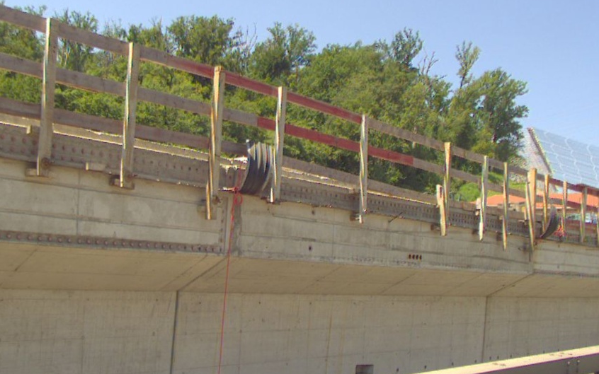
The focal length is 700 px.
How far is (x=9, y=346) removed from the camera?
8015 millimetres

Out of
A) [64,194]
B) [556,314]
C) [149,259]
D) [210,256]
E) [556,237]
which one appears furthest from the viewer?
[556,314]

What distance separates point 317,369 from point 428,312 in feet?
12.6

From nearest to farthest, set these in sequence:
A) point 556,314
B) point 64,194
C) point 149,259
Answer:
point 64,194
point 149,259
point 556,314

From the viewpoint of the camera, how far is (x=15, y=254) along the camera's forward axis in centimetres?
733

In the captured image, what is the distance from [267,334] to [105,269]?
12.7 ft

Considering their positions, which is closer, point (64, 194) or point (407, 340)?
point (64, 194)

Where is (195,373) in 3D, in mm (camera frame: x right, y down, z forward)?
(-1564, 2707, 10292)

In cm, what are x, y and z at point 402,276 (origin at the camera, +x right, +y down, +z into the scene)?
(192, 165, 1367)

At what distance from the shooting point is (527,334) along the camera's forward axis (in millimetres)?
19464

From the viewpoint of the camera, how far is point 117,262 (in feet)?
27.8

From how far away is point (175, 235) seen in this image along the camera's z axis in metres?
8.80

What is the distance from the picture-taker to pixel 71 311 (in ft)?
28.6

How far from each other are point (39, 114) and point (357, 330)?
26.7 feet

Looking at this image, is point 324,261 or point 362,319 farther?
point 362,319

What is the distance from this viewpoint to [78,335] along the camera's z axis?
8.78 meters

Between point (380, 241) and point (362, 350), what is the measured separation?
2466 mm

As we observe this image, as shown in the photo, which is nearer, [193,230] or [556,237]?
[193,230]

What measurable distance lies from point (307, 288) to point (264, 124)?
3.54 meters

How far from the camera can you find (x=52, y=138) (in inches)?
297

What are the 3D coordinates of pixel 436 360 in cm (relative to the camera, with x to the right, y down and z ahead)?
(298, 370, 1578)

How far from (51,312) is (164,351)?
1967 millimetres

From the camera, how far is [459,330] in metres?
16.5
